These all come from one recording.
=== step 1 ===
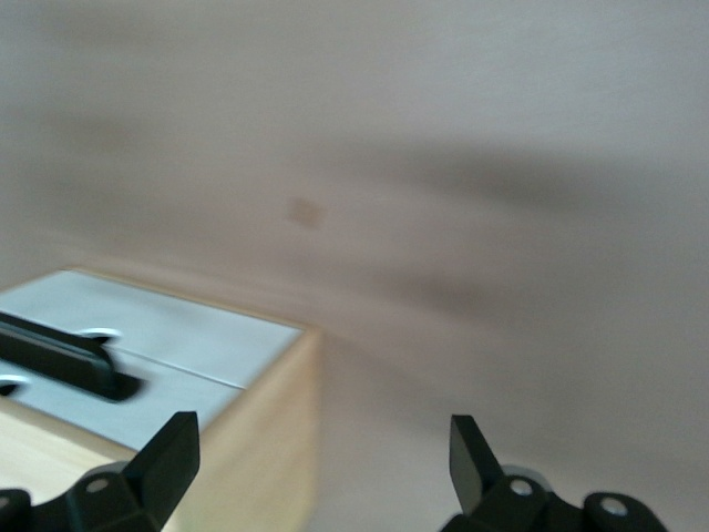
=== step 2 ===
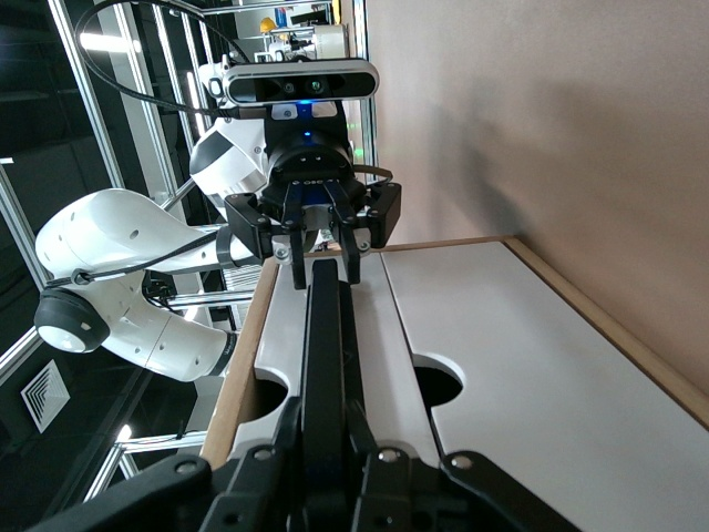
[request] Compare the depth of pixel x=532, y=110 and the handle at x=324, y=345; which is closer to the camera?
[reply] the handle at x=324, y=345
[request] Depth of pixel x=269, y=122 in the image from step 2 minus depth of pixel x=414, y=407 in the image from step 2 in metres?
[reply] approx. 0.149 metres
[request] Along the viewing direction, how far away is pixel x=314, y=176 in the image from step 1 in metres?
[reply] approx. 0.370 metres
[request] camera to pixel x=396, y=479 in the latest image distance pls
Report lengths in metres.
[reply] approx. 0.110 metres
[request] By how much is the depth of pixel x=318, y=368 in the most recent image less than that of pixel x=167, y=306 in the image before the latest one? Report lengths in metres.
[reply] 0.282 metres
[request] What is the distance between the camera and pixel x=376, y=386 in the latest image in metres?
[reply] approx. 0.187 metres
